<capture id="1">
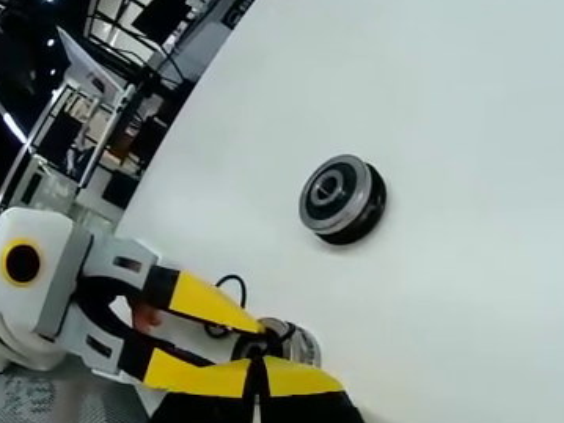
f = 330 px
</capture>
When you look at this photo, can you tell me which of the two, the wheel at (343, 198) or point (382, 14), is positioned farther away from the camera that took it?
Point (382, 14)

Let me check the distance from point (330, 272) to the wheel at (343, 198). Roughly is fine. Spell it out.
Thirty-six millimetres

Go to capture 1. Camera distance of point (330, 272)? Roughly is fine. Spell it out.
One hundred fifty-six millimetres

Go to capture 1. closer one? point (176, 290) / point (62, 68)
Point (176, 290)

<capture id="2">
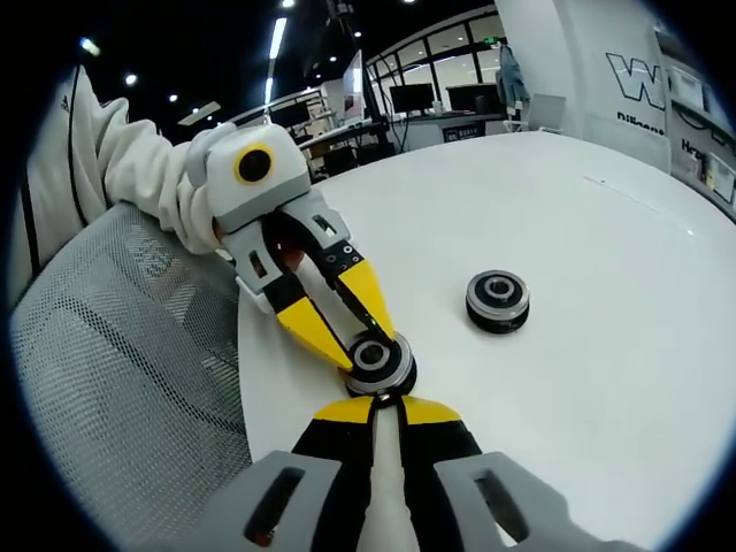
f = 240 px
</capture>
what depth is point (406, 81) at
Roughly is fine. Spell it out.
Three thousand four hundred forty millimetres

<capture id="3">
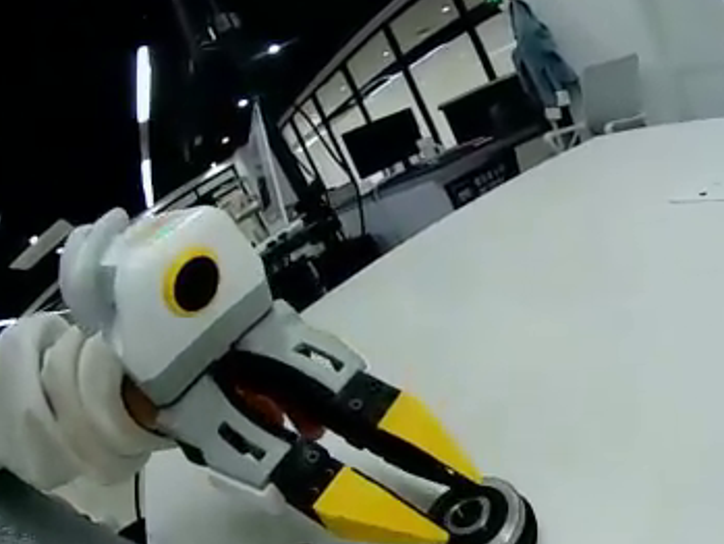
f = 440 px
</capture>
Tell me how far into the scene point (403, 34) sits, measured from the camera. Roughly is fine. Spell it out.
Three thousand nine hundred seven millimetres

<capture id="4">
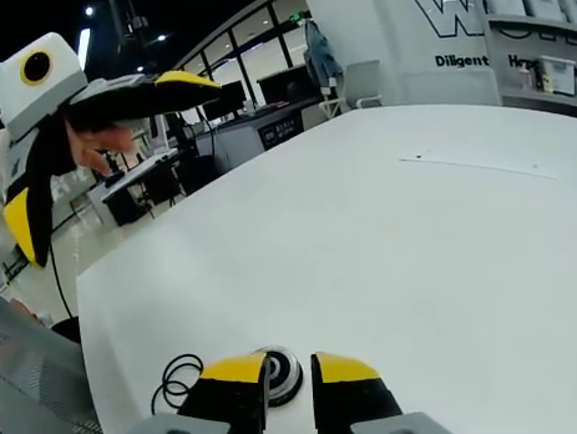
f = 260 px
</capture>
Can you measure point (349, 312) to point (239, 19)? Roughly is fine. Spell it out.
Four thousand three hundred twenty-six millimetres

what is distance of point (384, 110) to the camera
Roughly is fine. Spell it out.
Nine hundred sixteen millimetres

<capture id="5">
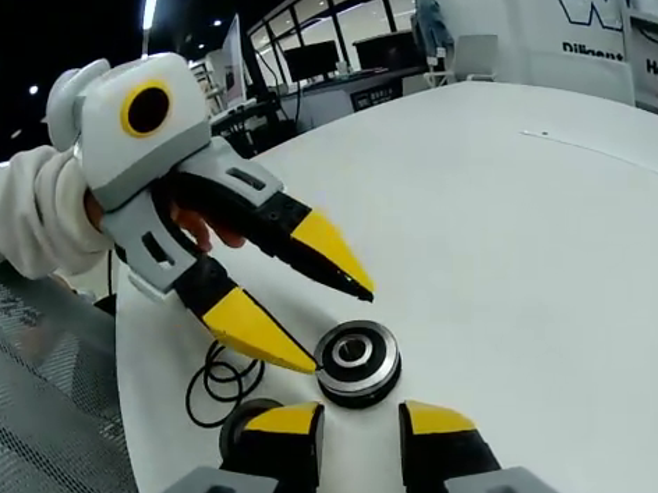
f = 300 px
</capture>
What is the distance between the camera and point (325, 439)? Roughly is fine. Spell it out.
One hundred fifteen millimetres

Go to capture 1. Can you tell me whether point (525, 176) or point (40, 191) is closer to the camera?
Point (525, 176)

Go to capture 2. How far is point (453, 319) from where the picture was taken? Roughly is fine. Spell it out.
One hundred fifty-five millimetres

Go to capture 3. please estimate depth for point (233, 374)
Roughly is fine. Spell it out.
Two hundred one millimetres

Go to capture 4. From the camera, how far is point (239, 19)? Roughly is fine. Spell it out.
Three thousand one hundred thirty-four millimetres

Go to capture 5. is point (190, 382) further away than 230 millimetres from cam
No

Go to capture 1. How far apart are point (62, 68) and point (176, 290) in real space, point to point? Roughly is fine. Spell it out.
Five thousand eight hundred ninety-nine millimetres

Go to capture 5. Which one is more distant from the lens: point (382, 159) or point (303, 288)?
Point (382, 159)

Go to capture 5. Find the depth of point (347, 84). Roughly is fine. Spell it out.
One thousand eight hundred ninety millimetres

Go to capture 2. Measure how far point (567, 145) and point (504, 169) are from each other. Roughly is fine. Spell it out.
Four hundred seventy-five millimetres

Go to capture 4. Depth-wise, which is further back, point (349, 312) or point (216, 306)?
Point (216, 306)

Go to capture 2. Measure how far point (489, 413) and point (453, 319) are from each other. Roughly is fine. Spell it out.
Sixty-eight millimetres

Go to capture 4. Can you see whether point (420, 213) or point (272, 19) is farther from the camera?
Point (272, 19)

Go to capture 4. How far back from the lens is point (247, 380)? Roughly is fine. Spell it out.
Seventy millimetres

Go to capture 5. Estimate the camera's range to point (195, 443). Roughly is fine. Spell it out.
One hundred twenty-six millimetres

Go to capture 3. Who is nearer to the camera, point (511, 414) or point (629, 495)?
Point (629, 495)

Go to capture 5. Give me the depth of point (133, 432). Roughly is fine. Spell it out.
One hundred thirty-eight millimetres

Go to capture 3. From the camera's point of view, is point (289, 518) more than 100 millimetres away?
Yes

